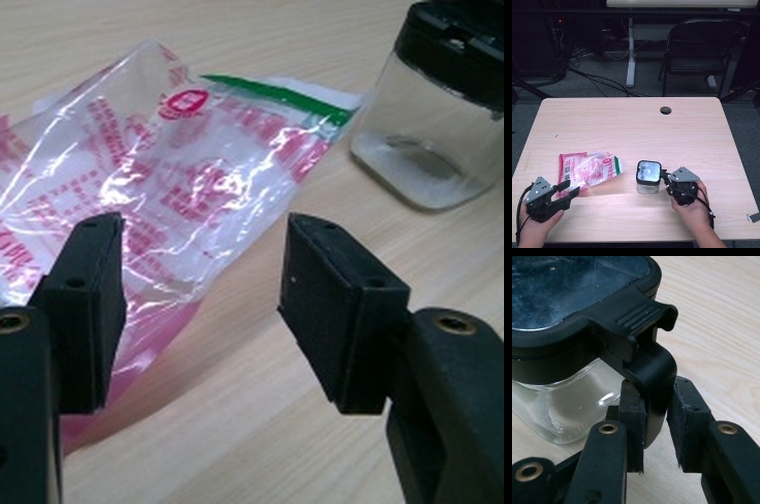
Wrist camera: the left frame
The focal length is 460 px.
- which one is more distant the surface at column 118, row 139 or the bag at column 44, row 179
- Probably the surface at column 118, row 139.
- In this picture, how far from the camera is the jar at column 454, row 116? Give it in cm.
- 26 centimeters or so.
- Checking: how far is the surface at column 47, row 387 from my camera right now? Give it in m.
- 0.06 meters, roughly.
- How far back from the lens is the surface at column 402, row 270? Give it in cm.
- The depth is 24 centimeters.
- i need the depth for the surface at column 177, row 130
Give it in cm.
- It's roughly 21 centimeters from the lens.
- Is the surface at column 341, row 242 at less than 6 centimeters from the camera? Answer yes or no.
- no
